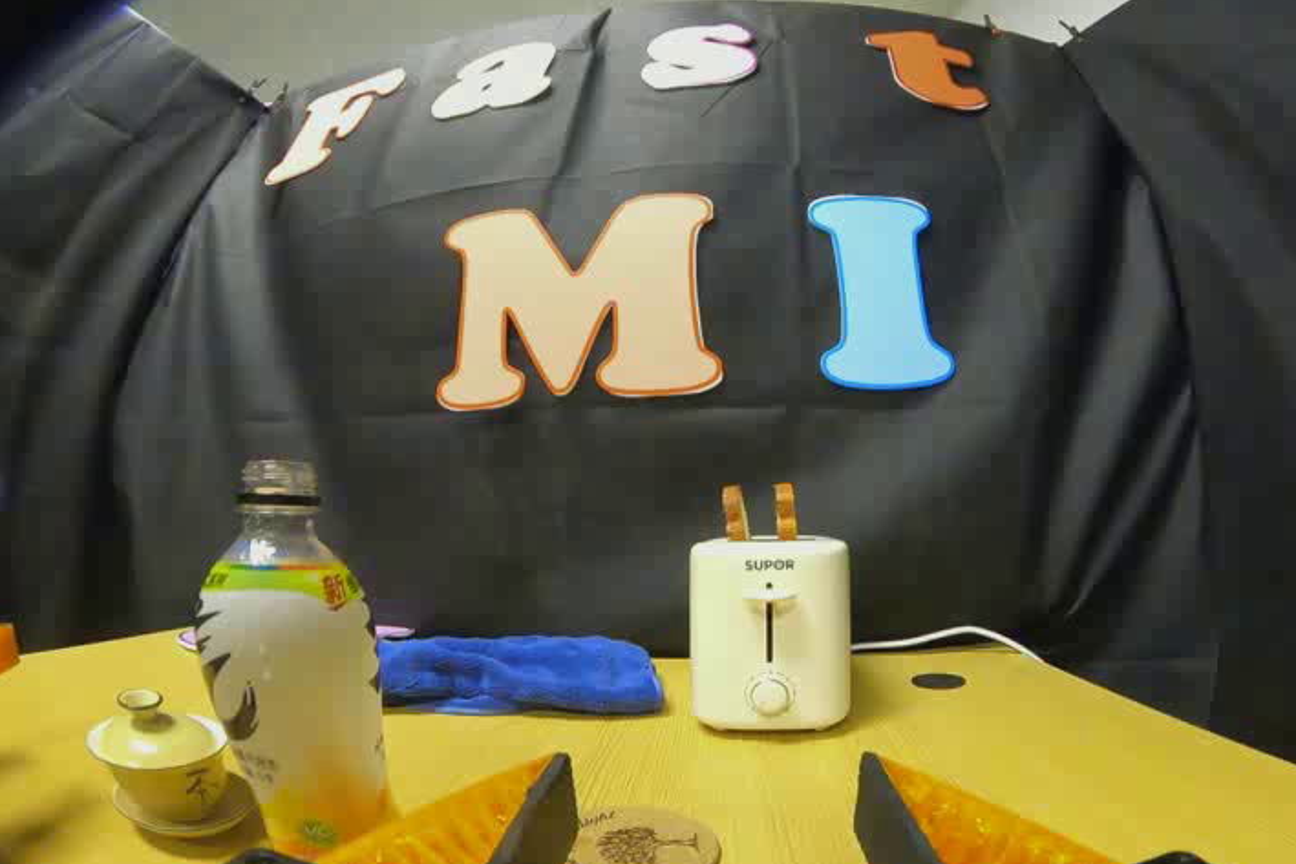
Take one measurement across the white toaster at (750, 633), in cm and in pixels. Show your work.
Physical size ≈ 13.4 cm
Opposite edges: (689, 635), (848, 632)
Apparent size = √((848 - 689)² + (635 - 632)²) = 159 px
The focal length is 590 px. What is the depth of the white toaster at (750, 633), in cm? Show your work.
Distance from the camera = focal length · physical size / apparent size = 590 · 13.4 / 159 = 49.7 cm
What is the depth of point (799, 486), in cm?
81.7
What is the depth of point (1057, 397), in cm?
79.8
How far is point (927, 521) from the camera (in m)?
0.806
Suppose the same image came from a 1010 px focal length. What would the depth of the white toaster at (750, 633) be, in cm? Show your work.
Distance from the camera = focal length · physical size / apparent size = 1010 · 13.4 / 159 = 85.1 cm
